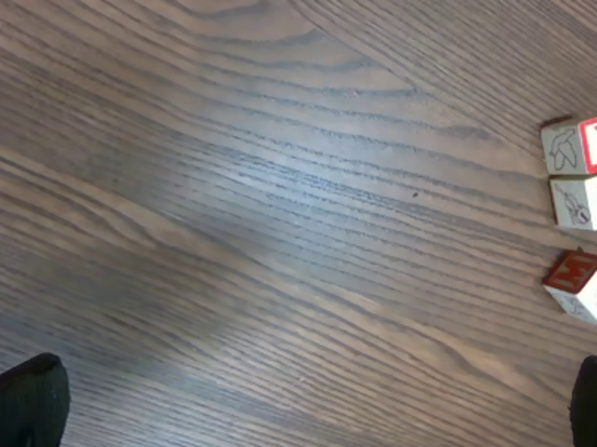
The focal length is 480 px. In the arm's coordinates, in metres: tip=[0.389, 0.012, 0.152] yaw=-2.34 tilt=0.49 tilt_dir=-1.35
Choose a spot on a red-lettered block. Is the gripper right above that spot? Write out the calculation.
Red-lettered block: at (585, 284)
Spot straight below the gripper: (223, 262)
Error right in the image ≈ 0.202 m
Error up in the image ≈ -0.015 m
Image right, in the arm's axes = (cos(yaw), sin(yaw)) = (cos(-2.34), sin(-2.34)) = (-0.696, -0.718)
Image up, in the arm's axes = (-sin(yaw), cos(yaw)) = (0.718, -0.696)
Move = error right * image right + error up * image up = 0.202 * (-0.696, -0.718) + (-0.015) * (0.718, -0.696) = (-0.151, -0.135) m
Goal = tip + move = (0.389, 0.012) + (-0.151, -0.135) = (0.238, -0.123) m
Length of the move = sqrt((-0.151)^2 + (-0.135)^2) = 0.203 m
Lined up (within 0.02 m)? 0.203 >= 0.02, so no
